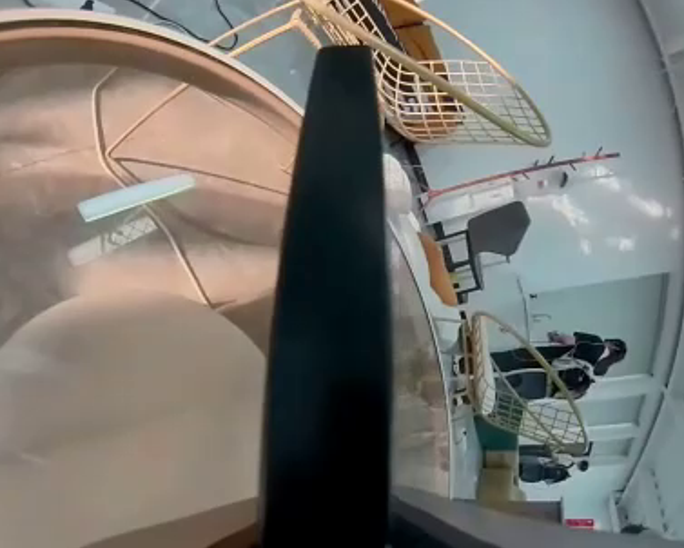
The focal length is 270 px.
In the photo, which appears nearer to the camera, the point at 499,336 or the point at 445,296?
the point at 445,296

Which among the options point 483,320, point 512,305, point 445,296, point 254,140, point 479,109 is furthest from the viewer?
point 512,305

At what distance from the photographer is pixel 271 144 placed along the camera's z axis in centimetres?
94.6

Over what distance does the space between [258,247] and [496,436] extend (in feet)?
11.819

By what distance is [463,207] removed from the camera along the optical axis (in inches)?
99.50

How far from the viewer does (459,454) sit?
2.025 meters

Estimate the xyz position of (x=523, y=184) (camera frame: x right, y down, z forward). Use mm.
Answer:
(1627, -898, 2306)

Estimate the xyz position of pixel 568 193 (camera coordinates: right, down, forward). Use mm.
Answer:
(2146, -902, 2273)

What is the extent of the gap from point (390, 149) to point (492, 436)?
11.169 feet

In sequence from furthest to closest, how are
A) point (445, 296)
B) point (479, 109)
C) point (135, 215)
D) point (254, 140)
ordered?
point (445, 296) → point (254, 140) → point (135, 215) → point (479, 109)

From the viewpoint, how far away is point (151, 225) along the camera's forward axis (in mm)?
521

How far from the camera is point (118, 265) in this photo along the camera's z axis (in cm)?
44.5

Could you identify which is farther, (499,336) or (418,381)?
(499,336)

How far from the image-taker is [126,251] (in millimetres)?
463

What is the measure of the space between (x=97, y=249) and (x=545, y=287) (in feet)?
11.287

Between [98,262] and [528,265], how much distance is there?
3.271 meters

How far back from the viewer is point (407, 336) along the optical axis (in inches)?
13.98

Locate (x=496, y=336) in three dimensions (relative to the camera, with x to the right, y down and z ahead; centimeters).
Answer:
(161.0, 58.7, 258.6)

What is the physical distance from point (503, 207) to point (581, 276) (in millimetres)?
1575

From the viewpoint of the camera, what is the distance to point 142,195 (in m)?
0.528

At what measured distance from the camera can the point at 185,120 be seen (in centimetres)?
66.6

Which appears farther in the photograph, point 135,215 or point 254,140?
point 254,140

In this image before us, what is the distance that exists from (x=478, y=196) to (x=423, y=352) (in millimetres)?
2521
